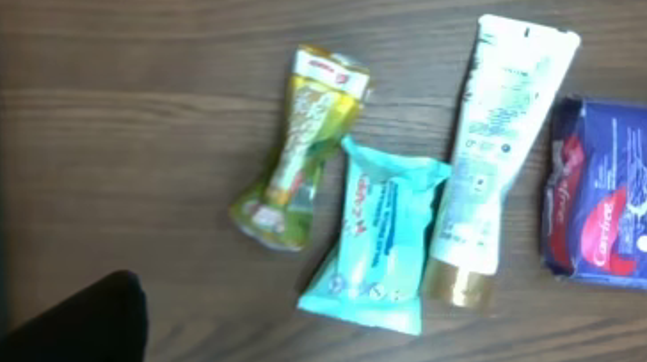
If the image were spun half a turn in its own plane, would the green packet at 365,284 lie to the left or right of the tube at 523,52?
right
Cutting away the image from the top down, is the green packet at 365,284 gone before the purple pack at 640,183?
no
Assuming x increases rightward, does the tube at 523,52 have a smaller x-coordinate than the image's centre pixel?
no
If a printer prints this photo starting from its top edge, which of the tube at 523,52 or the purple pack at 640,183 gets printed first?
the tube
